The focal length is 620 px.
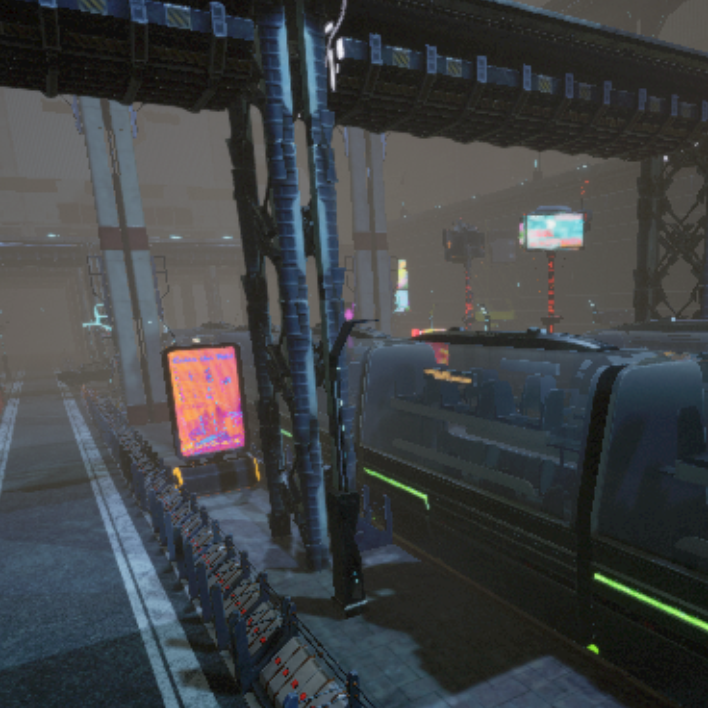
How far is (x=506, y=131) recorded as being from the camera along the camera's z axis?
1686 centimetres

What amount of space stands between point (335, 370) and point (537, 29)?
10.4 metres

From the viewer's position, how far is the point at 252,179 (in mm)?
15480

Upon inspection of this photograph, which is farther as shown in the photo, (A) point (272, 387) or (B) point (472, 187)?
(B) point (472, 187)

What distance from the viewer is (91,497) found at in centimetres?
2133

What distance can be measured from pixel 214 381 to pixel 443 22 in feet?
69.3

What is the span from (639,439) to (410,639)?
5.31 m

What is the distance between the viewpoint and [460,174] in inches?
3065

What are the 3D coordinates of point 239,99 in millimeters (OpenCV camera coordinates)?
(-2424, -5510, 15319)

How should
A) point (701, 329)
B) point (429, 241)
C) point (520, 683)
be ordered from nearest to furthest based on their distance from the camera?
point (520, 683), point (701, 329), point (429, 241)

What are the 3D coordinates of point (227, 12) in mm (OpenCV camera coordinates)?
(-2193, -6113, 12916)

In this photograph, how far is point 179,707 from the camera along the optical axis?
9103 mm

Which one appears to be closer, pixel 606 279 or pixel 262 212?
pixel 262 212

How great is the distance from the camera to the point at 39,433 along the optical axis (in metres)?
34.3

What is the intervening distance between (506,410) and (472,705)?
5674 millimetres

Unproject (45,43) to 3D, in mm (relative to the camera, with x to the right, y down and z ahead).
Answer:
(-4915, -4887, 11683)

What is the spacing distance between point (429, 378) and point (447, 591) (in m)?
4.62

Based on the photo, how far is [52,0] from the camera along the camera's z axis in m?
11.3

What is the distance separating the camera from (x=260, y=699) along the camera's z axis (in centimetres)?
882

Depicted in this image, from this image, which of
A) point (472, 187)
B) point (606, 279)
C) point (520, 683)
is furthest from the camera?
point (472, 187)

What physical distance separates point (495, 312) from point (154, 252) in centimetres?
3243

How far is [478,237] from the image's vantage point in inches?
1287
